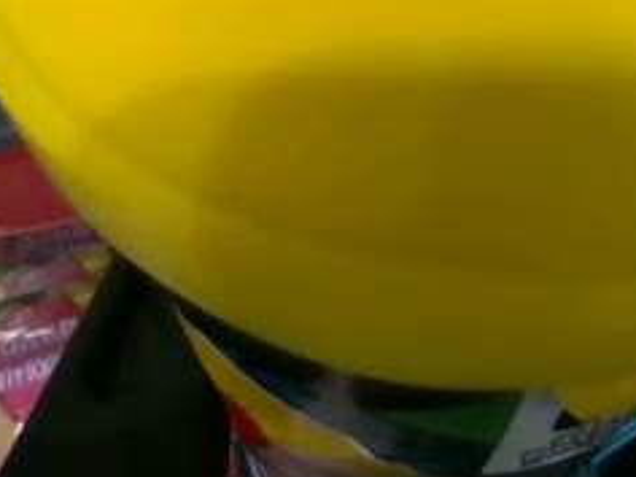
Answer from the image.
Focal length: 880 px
How far is the yellow-lidded can at (494,20) from me, looking through this camera (cm)? Round it. Don't use digits.
=> Five centimetres.
Straight-line distance, the yellow-lidded can at (494,20) to the spot at (386,125) (cm)? Round it. Don't use digits.
=> One centimetre.
What's the depth to the spot at (389,332) (cm)? Round it. Don't use digits.
=> Five centimetres.
Can you see whether the spot at (502,459) or the spot at (52,268) is farther from the camera?
=> The spot at (52,268).
How far does the spot at (52,268) sit from the spot at (502,459) (cm)? Round it. Don't use digits.
=> Seventy-seven centimetres.
What distance is there between the spot at (30,216) and the spot at (567,106) (cm)? Round it. Don't use digits.
=> Thirty-eight centimetres.
Which is closer to where the photo was taken from, the spot at (378,41) or the spot at (30,216)?
=> The spot at (378,41).
What distance separates the spot at (567,106) from the camera (cm)? Round it. Don't use digits.
=> Five centimetres.
